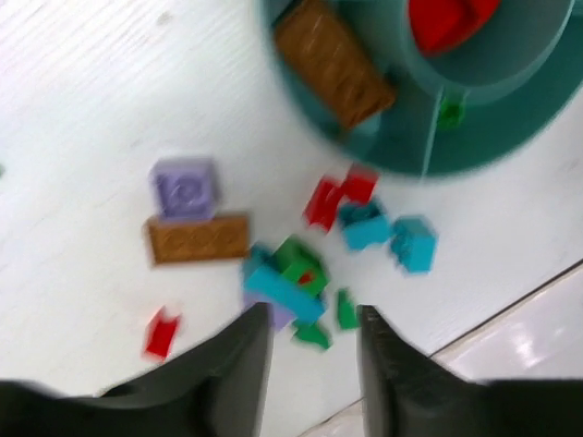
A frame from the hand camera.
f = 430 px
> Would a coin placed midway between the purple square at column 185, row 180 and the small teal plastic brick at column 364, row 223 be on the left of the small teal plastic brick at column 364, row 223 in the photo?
yes
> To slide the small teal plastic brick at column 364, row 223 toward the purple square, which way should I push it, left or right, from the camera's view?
left
